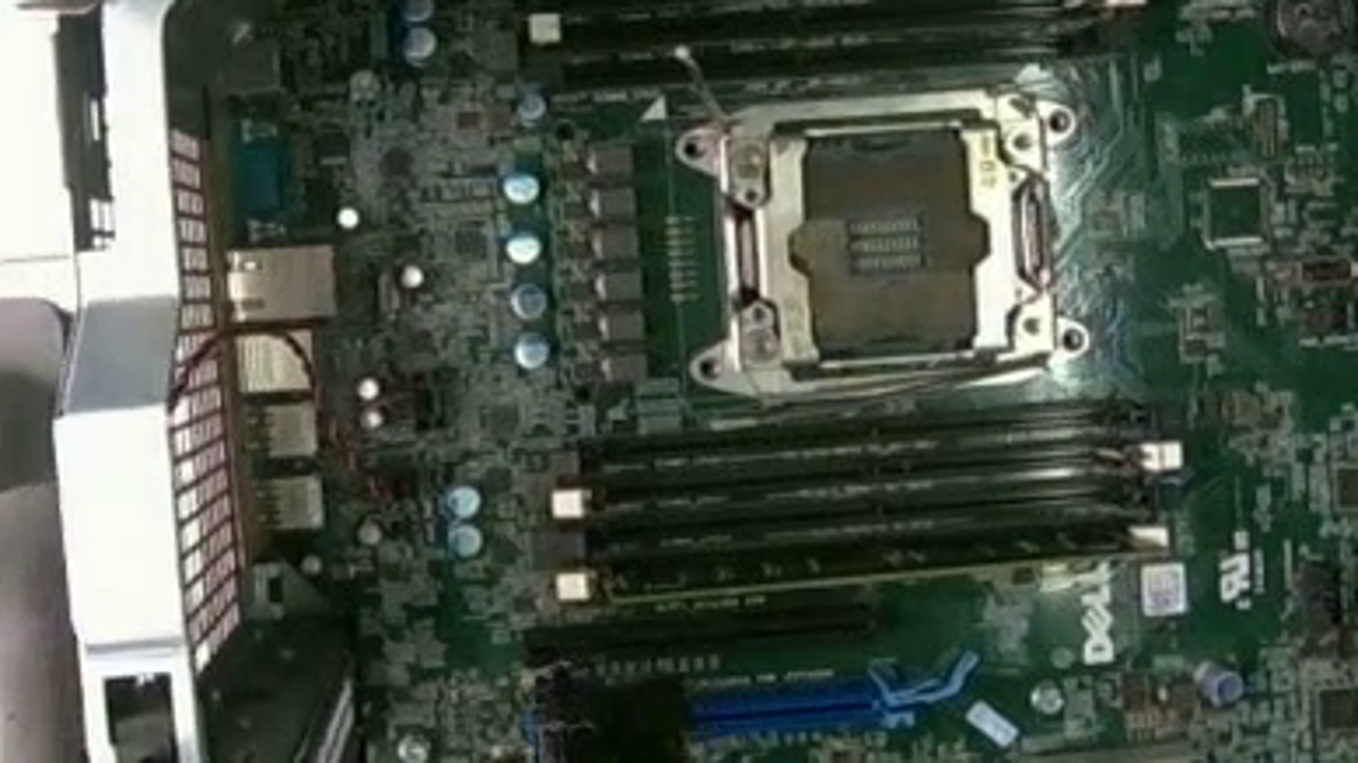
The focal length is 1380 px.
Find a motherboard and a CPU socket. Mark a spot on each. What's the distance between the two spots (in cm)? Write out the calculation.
Motherboard: at (866, 316), depth ≈ 34.9 cm
CPU socket: at (880, 218), depth ≈ 34.8 cm
Difference in the image plane ≈ 2.5 cm
Depth difference = 34.9 − 34.8 = 0.1 cm
Total distance = √(difference in the image plane² + depth difference²) = √(2.5² + 0.1²) = 2.5 cm
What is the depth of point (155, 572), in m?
0.202
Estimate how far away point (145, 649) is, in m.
0.203
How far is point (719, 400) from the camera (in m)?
0.351
